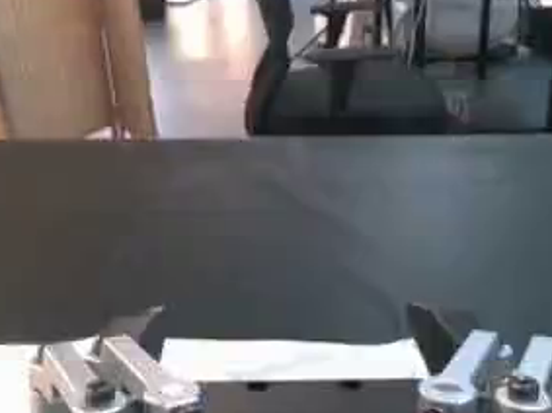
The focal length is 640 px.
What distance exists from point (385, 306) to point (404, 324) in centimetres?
1.8

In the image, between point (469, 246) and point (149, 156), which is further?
point (149, 156)

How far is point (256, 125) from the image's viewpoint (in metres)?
1.697

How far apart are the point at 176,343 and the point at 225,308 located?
4.0 cm

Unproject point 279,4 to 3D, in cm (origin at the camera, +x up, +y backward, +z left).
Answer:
(51.9, -161.1, -0.9)

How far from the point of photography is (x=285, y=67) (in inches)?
63.49

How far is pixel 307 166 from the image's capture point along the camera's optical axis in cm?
56.4

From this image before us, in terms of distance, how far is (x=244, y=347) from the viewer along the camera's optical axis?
14.27 inches

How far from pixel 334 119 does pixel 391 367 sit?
1.291 m

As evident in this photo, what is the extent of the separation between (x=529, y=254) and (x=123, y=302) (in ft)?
0.881

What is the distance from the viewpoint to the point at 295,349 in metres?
0.359

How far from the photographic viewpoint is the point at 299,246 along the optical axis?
17.88 inches

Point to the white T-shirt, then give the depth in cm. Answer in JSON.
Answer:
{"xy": [276, 361], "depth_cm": 35.1}

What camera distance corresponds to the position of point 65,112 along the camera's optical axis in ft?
8.319

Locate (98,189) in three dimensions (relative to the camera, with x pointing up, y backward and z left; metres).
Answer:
(0.015, -0.544, 0.153)

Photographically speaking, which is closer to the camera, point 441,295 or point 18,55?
point 441,295

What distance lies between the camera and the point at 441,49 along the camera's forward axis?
3500mm

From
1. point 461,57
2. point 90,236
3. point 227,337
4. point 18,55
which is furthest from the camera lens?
point 461,57
